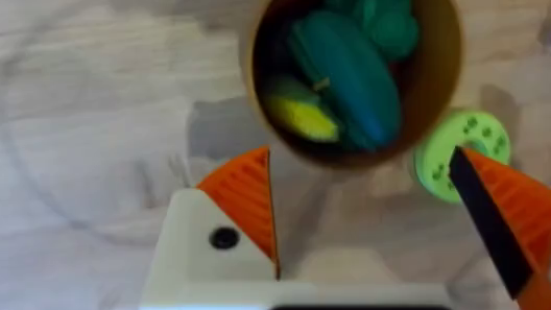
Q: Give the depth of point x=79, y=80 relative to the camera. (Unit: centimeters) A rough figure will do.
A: 29 centimetres
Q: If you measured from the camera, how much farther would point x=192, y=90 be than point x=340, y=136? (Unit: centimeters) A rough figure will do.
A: 5 centimetres
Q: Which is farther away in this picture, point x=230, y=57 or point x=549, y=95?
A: point x=549, y=95
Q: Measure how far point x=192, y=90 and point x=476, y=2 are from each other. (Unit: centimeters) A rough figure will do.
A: 26 centimetres
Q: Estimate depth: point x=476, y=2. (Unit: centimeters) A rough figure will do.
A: 34 centimetres
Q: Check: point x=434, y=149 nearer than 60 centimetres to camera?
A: yes
